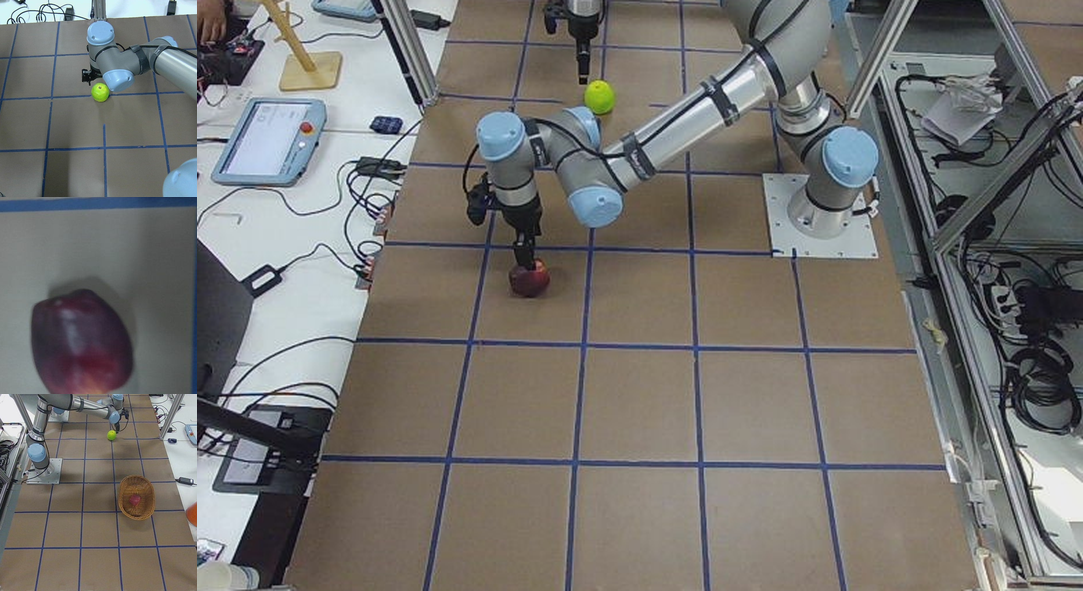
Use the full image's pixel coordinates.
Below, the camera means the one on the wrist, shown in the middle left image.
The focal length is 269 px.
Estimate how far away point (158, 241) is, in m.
0.219
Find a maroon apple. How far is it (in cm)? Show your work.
Location: (81, 347)
Edges: (34, 362), (128, 333)
Span in pixels = sqrt((128 - 34)^2 + (362 - 333)^2) = 98 px
Real span ≈ 8.1 cm
Distance from the camera = focal length * real span / span in pixels = 269 * 8.1 / 98 = 22.2 cm
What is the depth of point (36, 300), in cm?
23.8
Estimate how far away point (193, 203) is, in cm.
21.1
